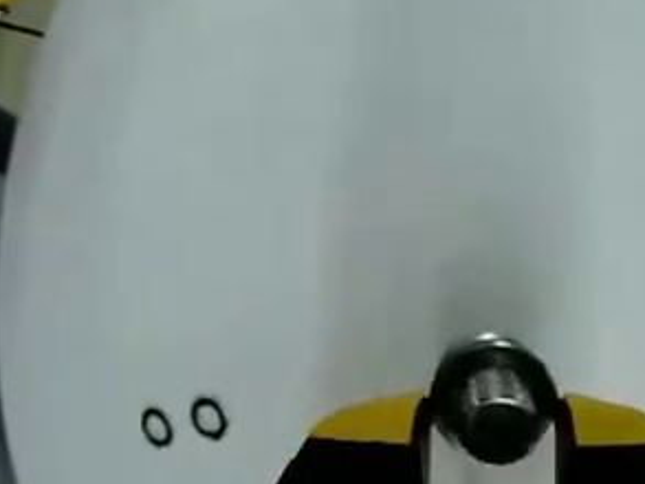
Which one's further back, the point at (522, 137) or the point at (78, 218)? the point at (78, 218)
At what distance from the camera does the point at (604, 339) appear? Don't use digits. fourteen centimetres
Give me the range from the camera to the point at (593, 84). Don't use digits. fifteen centimetres
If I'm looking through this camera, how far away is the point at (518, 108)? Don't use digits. sixteen centimetres
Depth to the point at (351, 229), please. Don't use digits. seventeen centimetres
